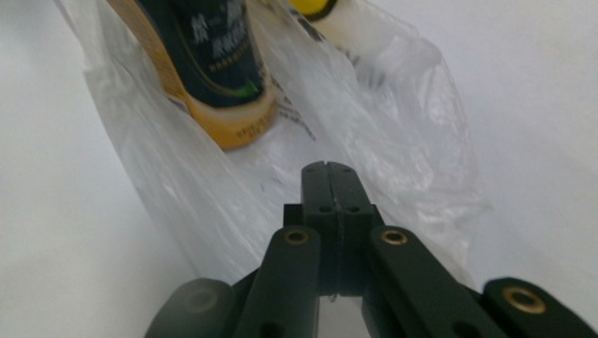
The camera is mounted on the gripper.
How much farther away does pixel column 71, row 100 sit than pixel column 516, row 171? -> 0.039 m
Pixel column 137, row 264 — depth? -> 0.153 m
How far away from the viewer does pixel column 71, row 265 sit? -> 0.154 m
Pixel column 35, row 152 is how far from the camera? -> 0.189 m
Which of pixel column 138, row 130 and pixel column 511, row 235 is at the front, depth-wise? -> pixel column 511, row 235
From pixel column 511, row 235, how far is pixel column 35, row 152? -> 0.277 m
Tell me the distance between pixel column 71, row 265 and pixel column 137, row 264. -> 0.034 m
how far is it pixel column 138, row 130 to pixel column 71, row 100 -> 0.067 m
